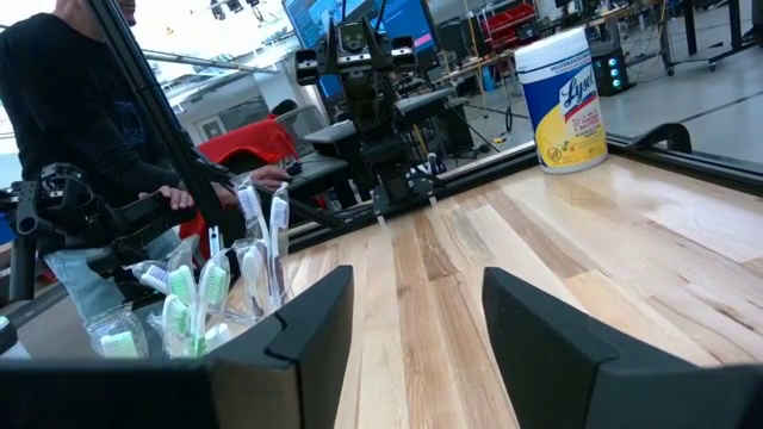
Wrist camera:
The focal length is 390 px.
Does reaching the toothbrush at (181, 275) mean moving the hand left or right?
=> left
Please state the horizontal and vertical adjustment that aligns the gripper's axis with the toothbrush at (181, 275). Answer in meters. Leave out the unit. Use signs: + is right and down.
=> [-0.167, 0.093]
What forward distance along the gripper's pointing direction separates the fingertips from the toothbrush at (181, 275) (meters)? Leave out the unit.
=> 0.169
